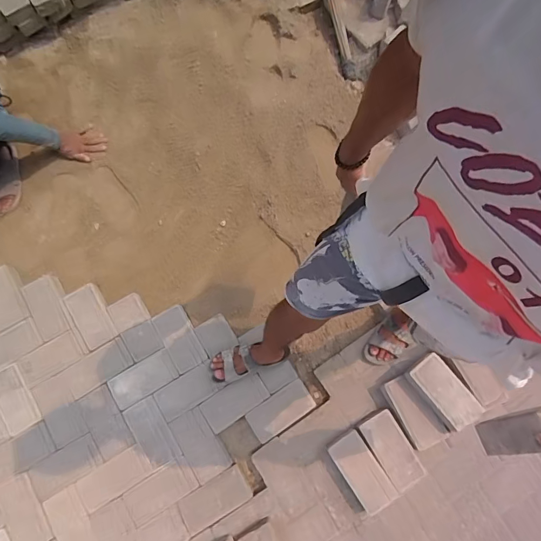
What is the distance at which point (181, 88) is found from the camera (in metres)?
1.530

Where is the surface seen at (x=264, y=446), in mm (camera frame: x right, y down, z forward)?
(-19, 525, 1190)

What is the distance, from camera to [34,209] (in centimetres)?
136.9

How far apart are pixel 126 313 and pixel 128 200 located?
1.354 ft

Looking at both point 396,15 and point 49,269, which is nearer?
point 49,269

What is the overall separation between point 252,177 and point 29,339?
35.47 inches

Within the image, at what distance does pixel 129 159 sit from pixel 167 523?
1175 mm

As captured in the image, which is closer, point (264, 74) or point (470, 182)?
point (470, 182)

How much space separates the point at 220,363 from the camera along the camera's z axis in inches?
45.95

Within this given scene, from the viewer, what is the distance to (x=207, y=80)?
1.528 m

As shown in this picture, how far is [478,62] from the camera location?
21.9cm

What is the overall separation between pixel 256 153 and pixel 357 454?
3.452 feet

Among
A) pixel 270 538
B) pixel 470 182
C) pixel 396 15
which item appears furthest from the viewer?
pixel 396 15

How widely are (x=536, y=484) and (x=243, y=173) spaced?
4.367ft

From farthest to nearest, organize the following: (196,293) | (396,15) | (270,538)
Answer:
1. (396,15)
2. (196,293)
3. (270,538)

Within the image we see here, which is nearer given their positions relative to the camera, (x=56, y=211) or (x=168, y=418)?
(x=168, y=418)

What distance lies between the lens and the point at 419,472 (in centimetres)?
111.2

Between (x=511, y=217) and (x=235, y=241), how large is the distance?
1186 mm

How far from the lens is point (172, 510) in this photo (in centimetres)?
112.8

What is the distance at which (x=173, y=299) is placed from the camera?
130.9cm

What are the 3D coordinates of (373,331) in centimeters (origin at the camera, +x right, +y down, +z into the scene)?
(32.5, 19.2, 126.0)

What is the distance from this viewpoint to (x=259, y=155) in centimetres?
146.0

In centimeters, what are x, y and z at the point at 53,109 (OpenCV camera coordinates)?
(-81.6, -60.5, 150.3)
